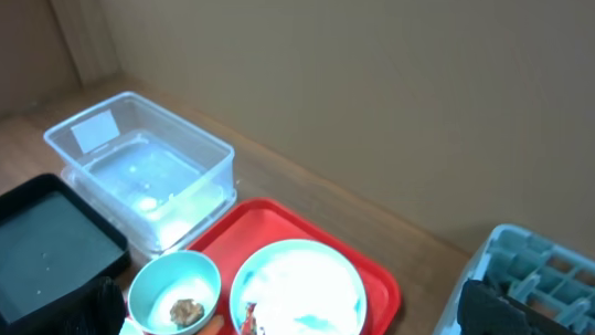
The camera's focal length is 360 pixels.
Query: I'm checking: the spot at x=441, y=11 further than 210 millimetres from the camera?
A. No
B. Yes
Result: B.
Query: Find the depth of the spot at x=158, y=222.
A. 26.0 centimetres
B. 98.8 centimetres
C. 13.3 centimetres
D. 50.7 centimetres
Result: D.
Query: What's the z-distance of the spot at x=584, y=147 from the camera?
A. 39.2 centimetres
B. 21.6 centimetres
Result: A.
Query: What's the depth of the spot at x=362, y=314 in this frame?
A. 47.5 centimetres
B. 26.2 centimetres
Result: A.
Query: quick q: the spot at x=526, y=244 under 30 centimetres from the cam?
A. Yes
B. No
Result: B.
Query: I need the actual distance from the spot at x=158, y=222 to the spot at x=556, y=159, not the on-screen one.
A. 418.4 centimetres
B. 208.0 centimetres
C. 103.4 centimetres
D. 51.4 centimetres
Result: D.
